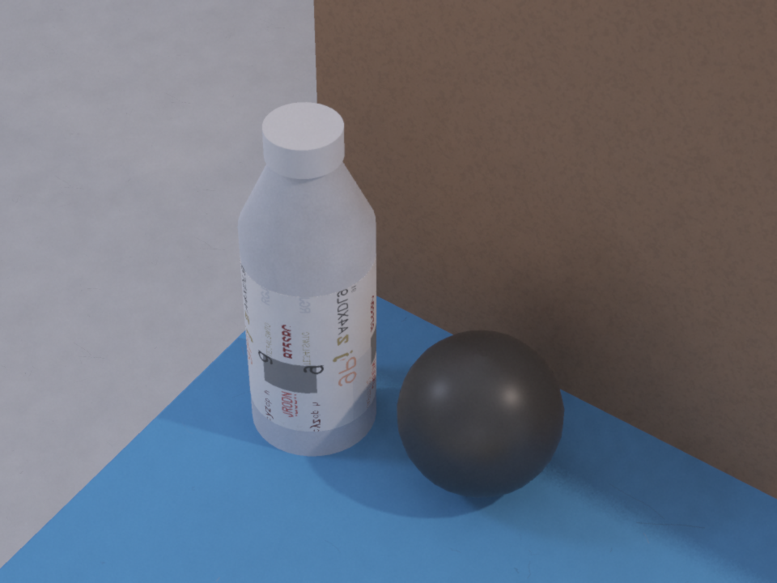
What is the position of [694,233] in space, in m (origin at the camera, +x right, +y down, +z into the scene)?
(0.115, -0.022, 0.589)

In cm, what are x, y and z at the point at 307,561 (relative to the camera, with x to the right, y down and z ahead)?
(-3.1, 10.6, 61.6)

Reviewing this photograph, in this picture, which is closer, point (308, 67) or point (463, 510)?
point (463, 510)

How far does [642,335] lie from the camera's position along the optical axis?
2.089 ft

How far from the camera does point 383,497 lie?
0.640 metres

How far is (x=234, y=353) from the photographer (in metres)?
0.703

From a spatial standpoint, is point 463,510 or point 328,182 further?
point 463,510

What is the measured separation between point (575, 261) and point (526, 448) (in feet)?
0.273

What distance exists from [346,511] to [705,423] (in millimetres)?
150

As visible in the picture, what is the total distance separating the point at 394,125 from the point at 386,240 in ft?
0.213

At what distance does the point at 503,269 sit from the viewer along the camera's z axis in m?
0.667

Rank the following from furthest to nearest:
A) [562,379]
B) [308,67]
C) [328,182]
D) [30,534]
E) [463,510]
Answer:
1. [308,67]
2. [30,534]
3. [562,379]
4. [463,510]
5. [328,182]

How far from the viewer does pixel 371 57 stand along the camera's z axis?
2.120 feet

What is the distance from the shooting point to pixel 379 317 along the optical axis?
72.1cm

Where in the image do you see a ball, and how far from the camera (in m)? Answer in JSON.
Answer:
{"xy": [480, 414], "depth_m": 0.596}

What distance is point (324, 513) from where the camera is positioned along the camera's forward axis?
2.079ft

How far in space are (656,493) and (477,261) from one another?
0.404 feet

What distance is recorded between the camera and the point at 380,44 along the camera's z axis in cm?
63.8
